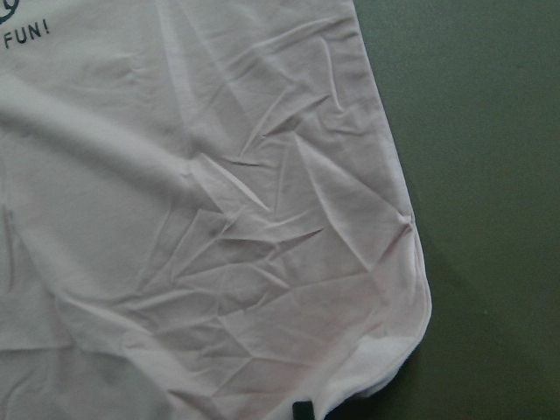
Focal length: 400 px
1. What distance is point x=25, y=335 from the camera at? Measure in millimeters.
229 mm.
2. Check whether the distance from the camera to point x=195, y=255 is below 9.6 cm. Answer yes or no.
No.
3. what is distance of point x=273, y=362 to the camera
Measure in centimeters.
20.6 cm.
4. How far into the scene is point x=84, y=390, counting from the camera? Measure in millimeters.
221 mm.
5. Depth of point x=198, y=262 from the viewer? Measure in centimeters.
22.0 cm.
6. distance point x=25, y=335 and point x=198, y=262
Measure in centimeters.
10.9 cm.
